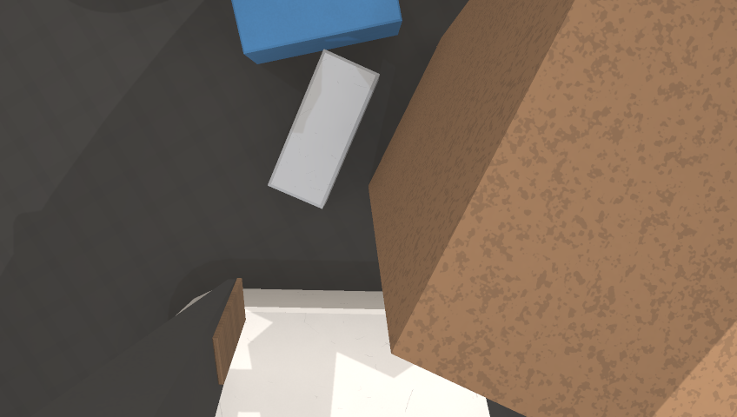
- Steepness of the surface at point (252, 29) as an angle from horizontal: 0 deg
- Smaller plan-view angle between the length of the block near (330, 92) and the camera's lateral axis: 66 deg
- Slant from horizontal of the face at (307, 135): 0 deg
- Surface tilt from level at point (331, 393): 0 deg
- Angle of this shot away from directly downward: 7 deg
